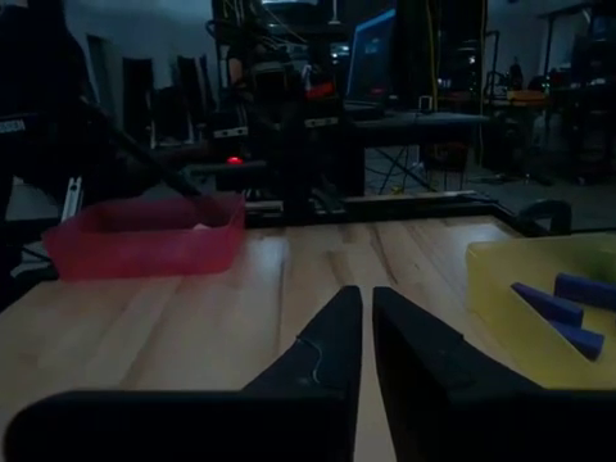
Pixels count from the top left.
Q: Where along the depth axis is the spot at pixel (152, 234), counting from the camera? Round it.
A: Roughly 56 cm.
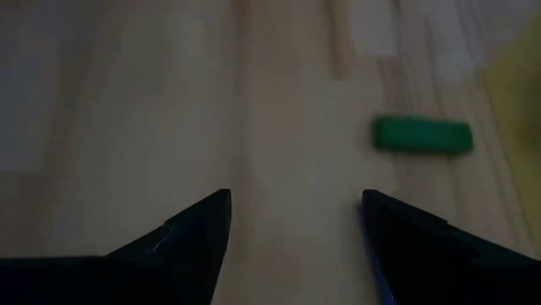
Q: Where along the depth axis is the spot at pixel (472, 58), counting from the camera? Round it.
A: Roughly 25 cm.
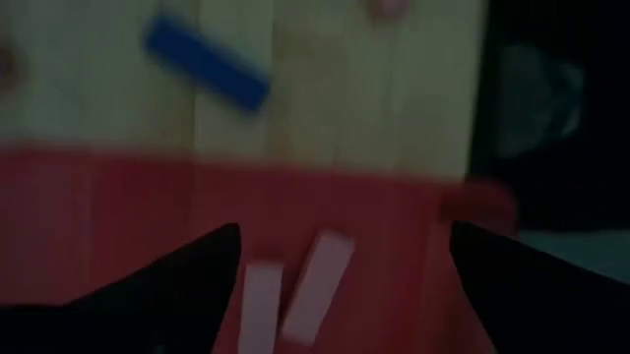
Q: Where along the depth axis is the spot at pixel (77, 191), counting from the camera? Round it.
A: Roughly 20 cm.
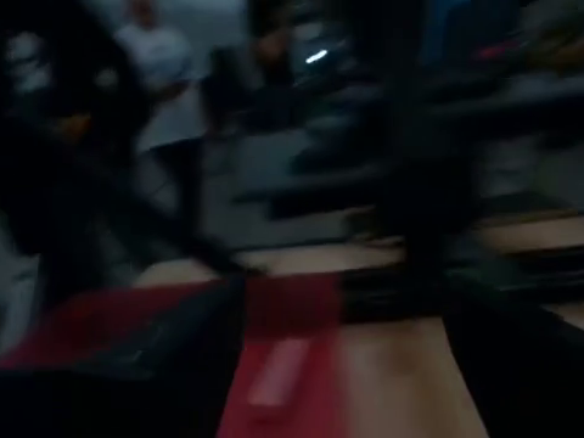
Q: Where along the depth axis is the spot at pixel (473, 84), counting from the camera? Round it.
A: Roughly 67 cm.
